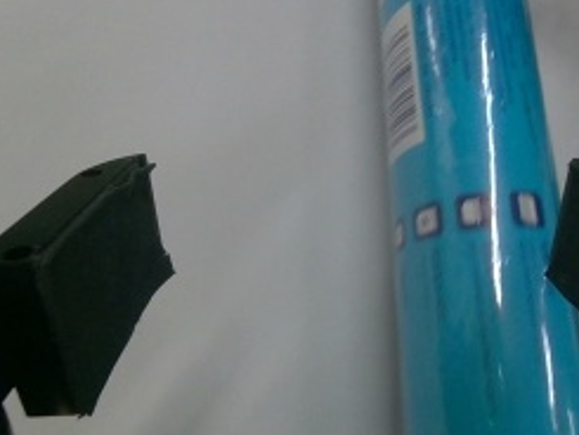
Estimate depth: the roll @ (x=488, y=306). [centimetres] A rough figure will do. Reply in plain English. The roll @ (x=488, y=306) sits about 16 cm away.
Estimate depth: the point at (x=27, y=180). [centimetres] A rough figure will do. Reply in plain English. The point at (x=27, y=180) sits about 19 cm away.
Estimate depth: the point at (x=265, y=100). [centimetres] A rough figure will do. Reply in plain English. The point at (x=265, y=100) sits about 22 cm away.
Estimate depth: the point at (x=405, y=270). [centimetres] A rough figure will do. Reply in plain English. The point at (x=405, y=270) sits about 18 cm away.
